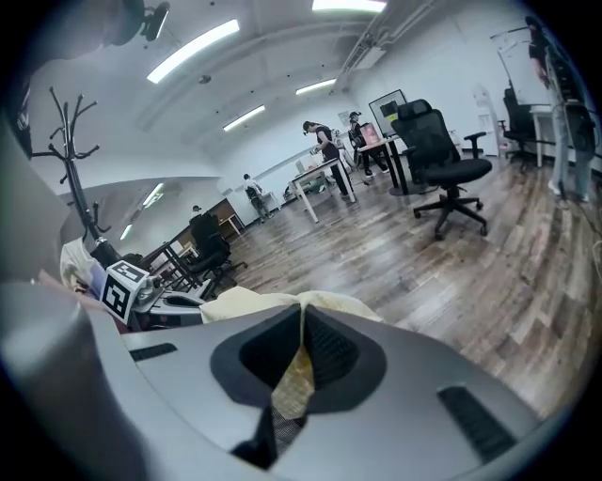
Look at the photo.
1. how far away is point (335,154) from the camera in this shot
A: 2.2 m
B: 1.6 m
A
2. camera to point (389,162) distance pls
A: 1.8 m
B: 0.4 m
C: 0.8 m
A
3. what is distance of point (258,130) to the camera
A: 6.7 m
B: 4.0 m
B
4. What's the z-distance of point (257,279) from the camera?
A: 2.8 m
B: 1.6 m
B
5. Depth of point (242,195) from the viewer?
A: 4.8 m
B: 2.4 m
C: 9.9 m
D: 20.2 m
A
